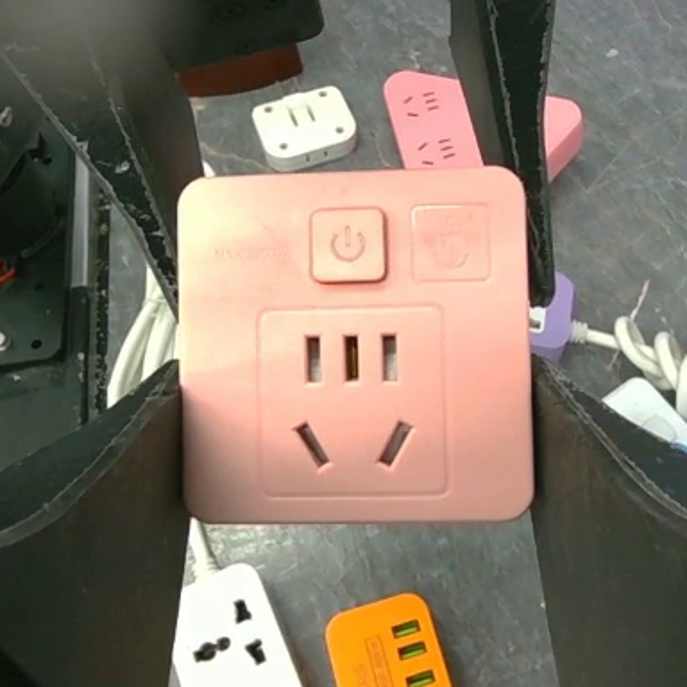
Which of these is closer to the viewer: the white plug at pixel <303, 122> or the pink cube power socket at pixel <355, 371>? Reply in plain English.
Going with the pink cube power socket.

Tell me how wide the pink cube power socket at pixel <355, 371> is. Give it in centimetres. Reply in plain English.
It's about 5.8 cm across.

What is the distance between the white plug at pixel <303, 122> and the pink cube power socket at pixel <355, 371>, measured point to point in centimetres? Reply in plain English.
Around 42.0 cm, point to point.

